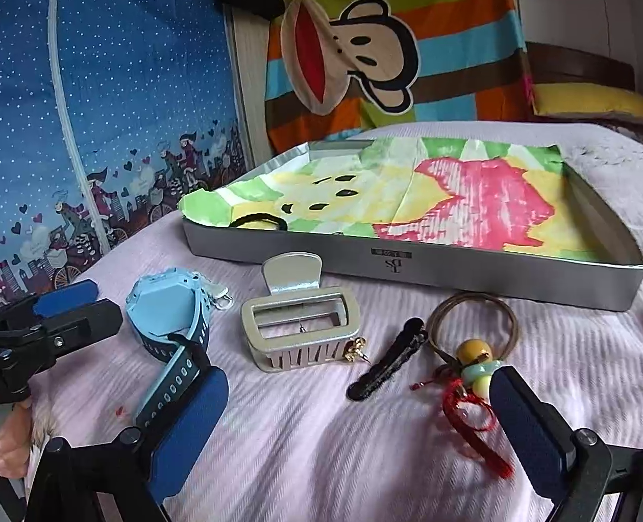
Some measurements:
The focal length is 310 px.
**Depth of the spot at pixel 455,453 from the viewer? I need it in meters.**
0.096 meters from the camera.

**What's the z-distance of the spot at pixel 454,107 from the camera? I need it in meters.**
That's 1.237 meters.

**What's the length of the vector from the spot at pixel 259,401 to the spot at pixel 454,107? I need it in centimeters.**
Looks like 149.1 centimeters.

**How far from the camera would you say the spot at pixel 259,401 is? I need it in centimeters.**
Somewhere near 13.7 centimeters.

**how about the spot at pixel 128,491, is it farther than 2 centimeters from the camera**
Yes

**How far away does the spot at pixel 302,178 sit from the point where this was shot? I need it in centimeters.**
It's about 38.4 centimeters away.

